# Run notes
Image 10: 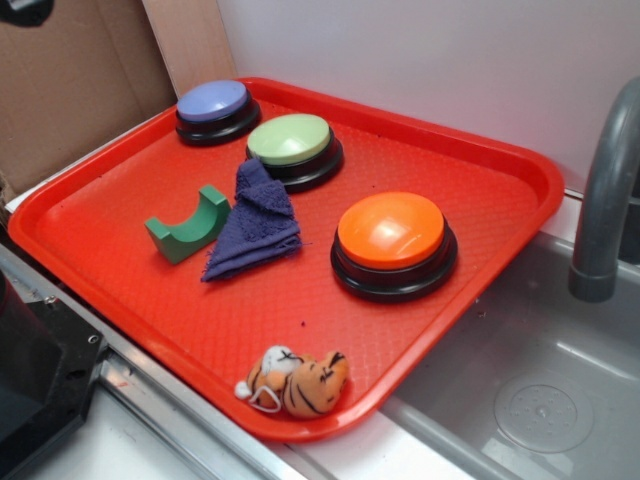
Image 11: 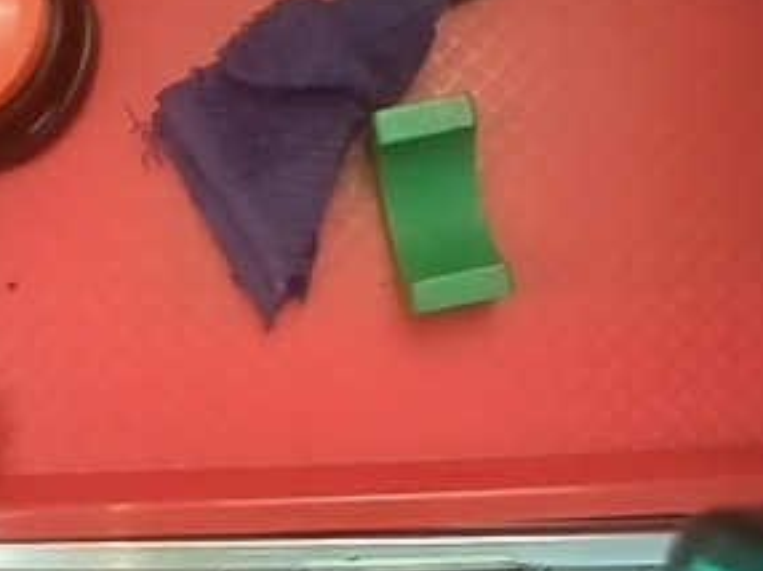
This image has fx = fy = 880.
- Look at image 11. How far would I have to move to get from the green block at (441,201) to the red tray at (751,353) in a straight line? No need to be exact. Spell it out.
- One hundred fourteen millimetres
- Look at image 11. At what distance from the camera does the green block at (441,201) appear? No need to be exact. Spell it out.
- Two hundred seventy-two millimetres
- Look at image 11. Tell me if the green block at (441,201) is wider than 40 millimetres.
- No
